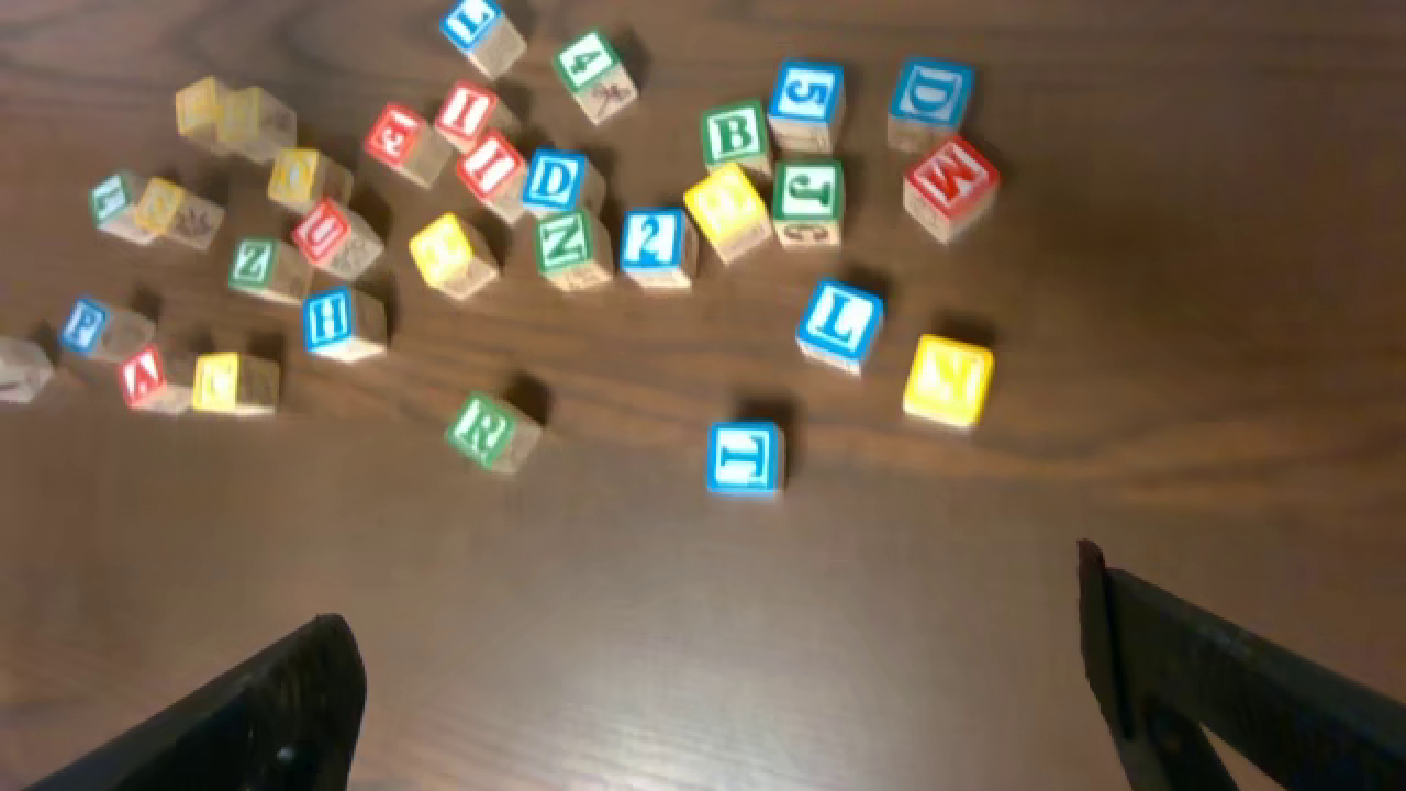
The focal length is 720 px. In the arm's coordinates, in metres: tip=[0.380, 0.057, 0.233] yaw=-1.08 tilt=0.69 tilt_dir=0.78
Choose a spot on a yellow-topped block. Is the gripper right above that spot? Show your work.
Yellow-topped block: at (945, 394)
Spot straight below the gripper: (824, 588)
Offset right in the image: about 0.055 m
Offset up in the image: about 0.079 m
Image right, in the arm's axes = (cos(yaw), sin(yaw)) = (cos(-1.08), sin(-1.08)) = (0.471, -0.882)
Image up, in the arm's axes = (-sin(yaw), cos(yaw)) = (0.882, 0.471)
Move = offset right * image right + offset up * image up = 0.055 * (0.471, -0.882) + 0.079 * (0.882, 0.471) = (0.096, -0.011) m
Target = tip + move = (0.380, 0.057) + (0.096, -0.011) = (0.476, 0.046) m
Length of the move = sqrt(0.096^2 + (-0.011)^2) = 0.097 m
Lined up (within 0.02 m)? 0.097 >= 0.02, so no
